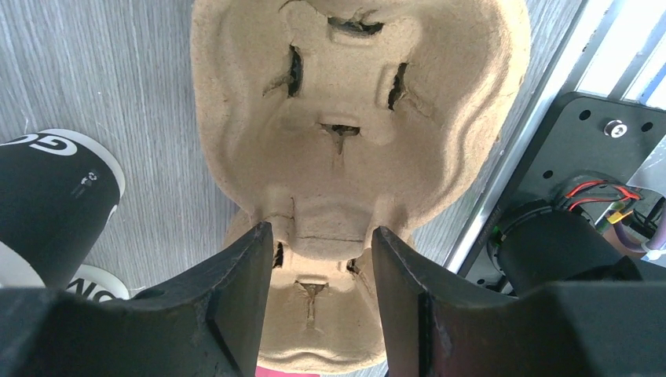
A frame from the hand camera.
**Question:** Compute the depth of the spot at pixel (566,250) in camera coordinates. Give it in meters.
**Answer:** That's 0.19 meters.

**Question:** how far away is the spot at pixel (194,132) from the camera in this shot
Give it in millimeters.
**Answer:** Roughly 206 millimeters.

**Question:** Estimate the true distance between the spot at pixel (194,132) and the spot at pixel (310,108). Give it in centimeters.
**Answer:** About 9 centimeters, straight-line.

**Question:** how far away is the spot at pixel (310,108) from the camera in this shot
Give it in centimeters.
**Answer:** The depth is 15 centimeters.

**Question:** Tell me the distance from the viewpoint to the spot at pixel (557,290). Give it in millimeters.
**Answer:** Around 36 millimeters.

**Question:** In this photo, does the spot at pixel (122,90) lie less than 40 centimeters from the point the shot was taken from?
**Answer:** Yes

